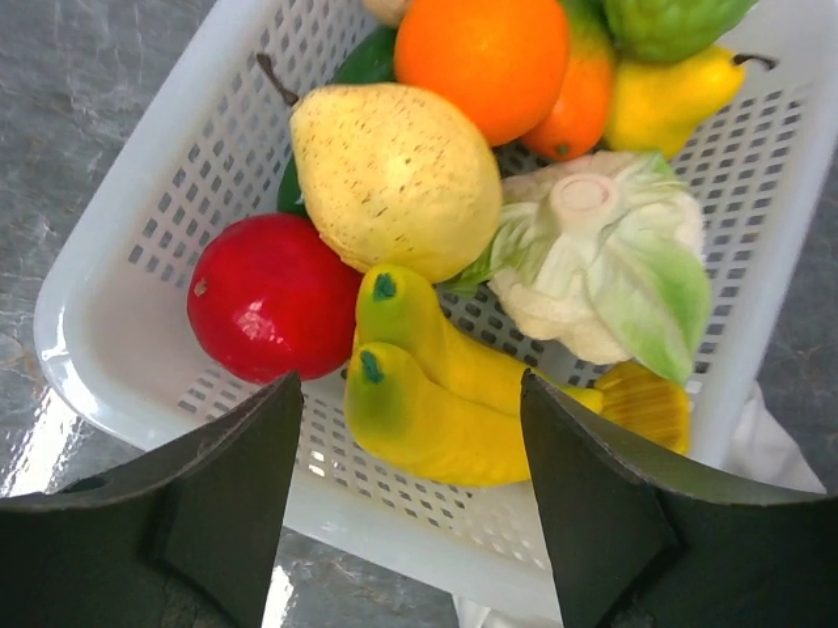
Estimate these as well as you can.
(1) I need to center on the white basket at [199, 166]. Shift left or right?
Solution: left
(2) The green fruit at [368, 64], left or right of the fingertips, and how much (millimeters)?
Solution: left by 21 mm
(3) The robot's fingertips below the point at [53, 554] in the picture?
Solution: no
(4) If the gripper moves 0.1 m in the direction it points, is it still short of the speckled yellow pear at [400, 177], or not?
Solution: no
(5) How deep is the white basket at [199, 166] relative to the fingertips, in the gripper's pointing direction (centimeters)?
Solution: 8.2 cm
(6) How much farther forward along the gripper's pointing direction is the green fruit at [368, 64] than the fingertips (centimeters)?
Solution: 17.5 cm
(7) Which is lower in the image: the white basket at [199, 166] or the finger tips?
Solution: the finger tips
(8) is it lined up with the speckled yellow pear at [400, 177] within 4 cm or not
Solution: yes
